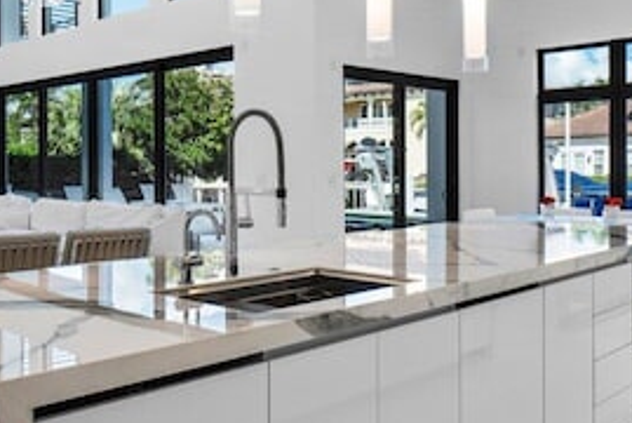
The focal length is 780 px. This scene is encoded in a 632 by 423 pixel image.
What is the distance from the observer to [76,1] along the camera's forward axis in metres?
10.5

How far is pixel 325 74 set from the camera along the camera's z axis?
25.3 ft

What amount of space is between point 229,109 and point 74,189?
3.24 m

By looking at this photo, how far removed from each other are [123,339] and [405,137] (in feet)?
24.7

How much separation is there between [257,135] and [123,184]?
2.73 metres

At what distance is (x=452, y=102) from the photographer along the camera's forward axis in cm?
946

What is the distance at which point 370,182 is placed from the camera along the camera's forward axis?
8.44 meters

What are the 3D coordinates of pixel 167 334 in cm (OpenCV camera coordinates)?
(-28, 23, 143)

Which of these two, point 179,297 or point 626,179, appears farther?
point 626,179

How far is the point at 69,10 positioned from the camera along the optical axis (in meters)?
10.6

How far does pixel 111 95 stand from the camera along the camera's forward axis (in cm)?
1016

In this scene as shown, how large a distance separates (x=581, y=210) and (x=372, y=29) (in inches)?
185

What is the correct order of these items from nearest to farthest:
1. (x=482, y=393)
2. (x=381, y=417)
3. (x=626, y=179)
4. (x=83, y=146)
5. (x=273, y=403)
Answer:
(x=273, y=403), (x=381, y=417), (x=482, y=393), (x=626, y=179), (x=83, y=146)

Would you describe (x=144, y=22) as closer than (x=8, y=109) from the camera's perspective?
Yes

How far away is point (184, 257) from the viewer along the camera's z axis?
245cm

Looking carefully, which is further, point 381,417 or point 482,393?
point 482,393

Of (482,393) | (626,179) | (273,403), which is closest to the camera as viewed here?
(273,403)

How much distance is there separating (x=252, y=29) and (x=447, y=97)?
6.21 metres

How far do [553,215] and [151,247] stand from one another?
12.3ft

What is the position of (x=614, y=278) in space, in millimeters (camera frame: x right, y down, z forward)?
(1103, 251, 3127)

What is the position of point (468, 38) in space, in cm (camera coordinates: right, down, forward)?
(81, -94, 438)

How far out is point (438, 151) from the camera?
9313 millimetres

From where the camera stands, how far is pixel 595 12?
863 cm
